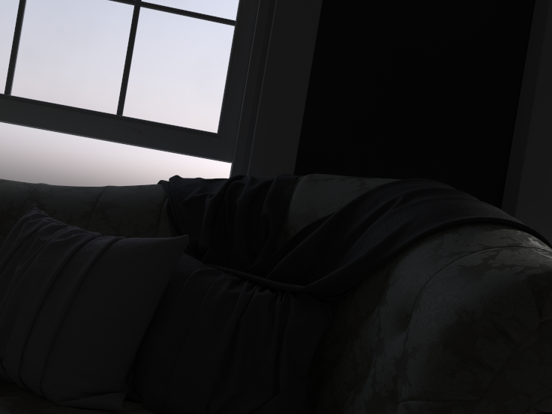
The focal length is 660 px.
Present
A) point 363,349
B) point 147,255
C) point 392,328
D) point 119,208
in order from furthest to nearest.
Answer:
point 119,208 > point 147,255 > point 363,349 > point 392,328

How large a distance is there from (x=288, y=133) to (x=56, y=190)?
3.06 ft

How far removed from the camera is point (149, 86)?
265cm

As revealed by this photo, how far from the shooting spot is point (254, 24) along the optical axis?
2685mm

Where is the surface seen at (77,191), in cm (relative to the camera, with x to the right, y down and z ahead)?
(-62, -5, 209)

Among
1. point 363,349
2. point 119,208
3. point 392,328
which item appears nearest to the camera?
point 392,328

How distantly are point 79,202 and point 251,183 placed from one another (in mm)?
532

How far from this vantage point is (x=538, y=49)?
2792 millimetres

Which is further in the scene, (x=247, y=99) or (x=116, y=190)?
(x=247, y=99)

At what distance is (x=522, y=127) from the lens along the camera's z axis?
281 centimetres

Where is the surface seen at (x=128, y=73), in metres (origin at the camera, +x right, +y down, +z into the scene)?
(-0.58, -0.53, 2.63)

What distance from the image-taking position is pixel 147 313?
163 cm

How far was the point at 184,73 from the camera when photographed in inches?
105

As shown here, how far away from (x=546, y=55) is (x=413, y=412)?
6.87 ft

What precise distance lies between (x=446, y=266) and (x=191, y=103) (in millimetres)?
1606

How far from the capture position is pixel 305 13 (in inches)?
104

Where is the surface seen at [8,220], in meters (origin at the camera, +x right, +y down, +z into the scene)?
(-0.79, 0.04, 1.96)

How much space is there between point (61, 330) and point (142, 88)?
4.39ft

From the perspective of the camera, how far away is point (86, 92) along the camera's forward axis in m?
2.62

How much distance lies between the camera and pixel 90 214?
2001mm

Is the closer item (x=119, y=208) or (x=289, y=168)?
(x=119, y=208)

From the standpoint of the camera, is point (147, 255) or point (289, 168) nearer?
point (147, 255)

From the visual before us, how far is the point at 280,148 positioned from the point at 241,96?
0.89ft
